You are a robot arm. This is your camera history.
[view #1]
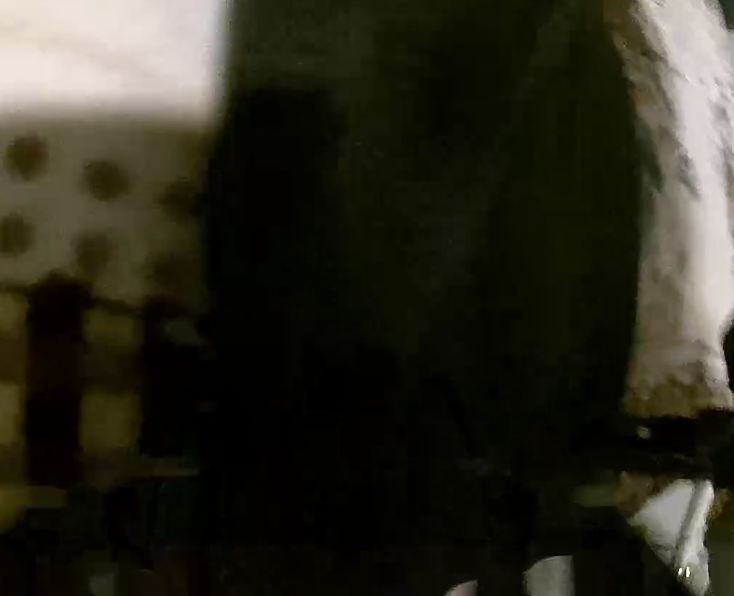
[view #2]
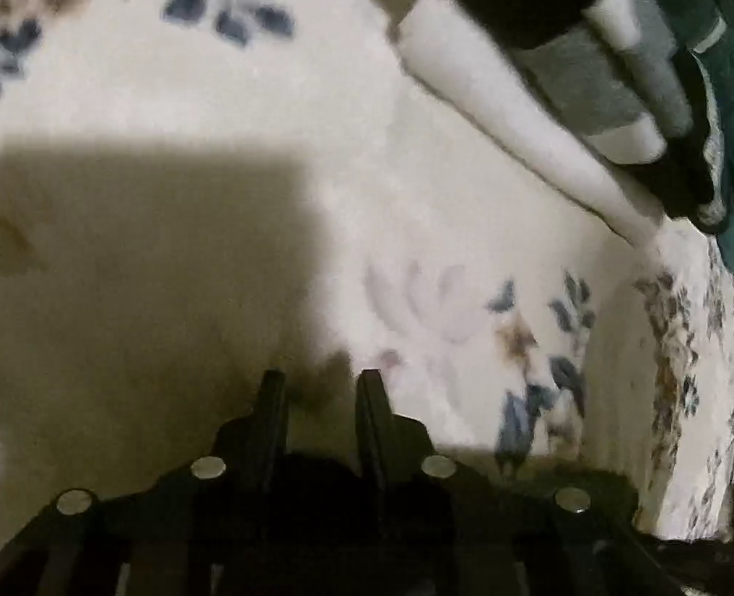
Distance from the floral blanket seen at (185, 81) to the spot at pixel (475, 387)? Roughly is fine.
about 15 centimeters

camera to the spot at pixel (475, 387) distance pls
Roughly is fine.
about 17 centimeters

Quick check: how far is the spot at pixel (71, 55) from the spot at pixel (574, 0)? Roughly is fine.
about 18 centimeters

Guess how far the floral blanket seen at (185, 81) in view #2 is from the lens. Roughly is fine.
about 11 centimeters

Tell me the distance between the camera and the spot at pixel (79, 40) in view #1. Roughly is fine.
about 9 centimeters

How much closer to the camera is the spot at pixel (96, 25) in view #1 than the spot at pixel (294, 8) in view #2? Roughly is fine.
5 centimeters

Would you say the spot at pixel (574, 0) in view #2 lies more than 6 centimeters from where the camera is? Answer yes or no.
yes

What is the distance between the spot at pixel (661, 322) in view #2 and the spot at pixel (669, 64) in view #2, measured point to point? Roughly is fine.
about 24 centimeters

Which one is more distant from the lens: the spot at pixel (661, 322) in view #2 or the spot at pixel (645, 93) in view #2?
the spot at pixel (661, 322) in view #2

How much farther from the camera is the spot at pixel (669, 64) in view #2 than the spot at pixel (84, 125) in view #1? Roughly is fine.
6 centimeters

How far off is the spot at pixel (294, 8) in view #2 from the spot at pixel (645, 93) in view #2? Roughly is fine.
about 16 centimeters

